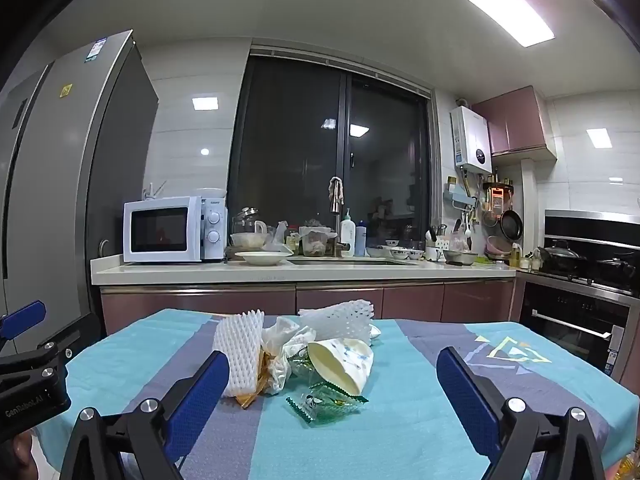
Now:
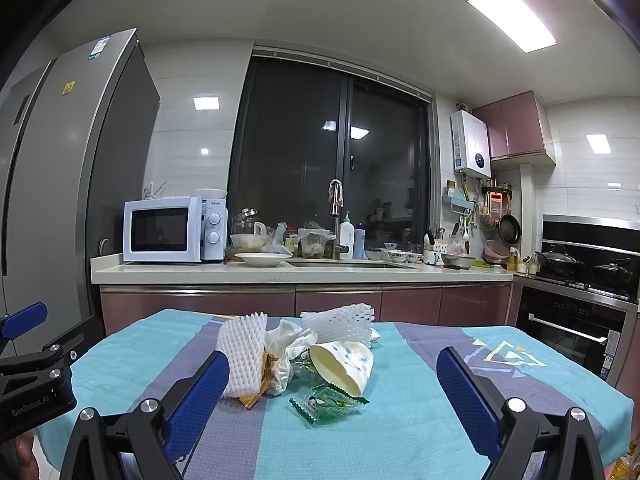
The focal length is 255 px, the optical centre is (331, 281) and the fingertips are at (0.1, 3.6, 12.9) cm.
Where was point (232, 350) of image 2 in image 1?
[228, 349]
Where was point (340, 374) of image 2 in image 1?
[339, 372]
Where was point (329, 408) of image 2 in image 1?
[327, 407]
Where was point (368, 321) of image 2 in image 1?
[368, 317]
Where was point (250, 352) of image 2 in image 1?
[246, 350]
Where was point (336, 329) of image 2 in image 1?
[334, 326]
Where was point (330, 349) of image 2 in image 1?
[329, 347]
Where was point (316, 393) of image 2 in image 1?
[314, 391]
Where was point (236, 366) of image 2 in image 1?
[232, 365]
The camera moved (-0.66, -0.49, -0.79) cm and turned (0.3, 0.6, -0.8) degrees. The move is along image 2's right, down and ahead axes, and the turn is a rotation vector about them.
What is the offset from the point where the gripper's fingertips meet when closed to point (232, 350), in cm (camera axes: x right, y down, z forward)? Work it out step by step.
Match in image 1: (228, 349)
Lens distortion: small
Corrected for the turn = (228, 349) rotated by (-0.3, -0.6, 0.8) degrees = (224, 349)
Disparity in x = 224 - 232 = -8 px, too small to triangulate
Depth ≈ 29.6 cm
Right of the camera ≈ -12.5 cm
Down from the camera ≈ 8.7 cm
From the fingertips = (right, down, depth) - fingertips = (-12.5, 8.7, 29.6) - (0.1, 3.6, 12.9) = (-12.6, 5.1, 16.7) cm
Between the fingers? no
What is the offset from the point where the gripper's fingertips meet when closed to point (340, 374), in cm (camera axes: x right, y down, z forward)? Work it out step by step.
Match in image 1: (339, 372)
Lens distortion: small
Corrected for the turn = (339, 372) rotated by (-0.3, -0.6, 0.8) degrees = (335, 374)
Disparity in x = 335 - 340 = -5 px, too small to triangulate
Depth ≈ 29.6 cm
Right of the camera ≈ 1.1 cm
Down from the camera ≈ 11.3 cm
From the fingertips = (right, down, depth) - fingertips = (1.1, 11.3, 29.6) - (0.1, 3.6, 12.9) = (1.0, 7.7, 16.7) cm
Between the fingers? no
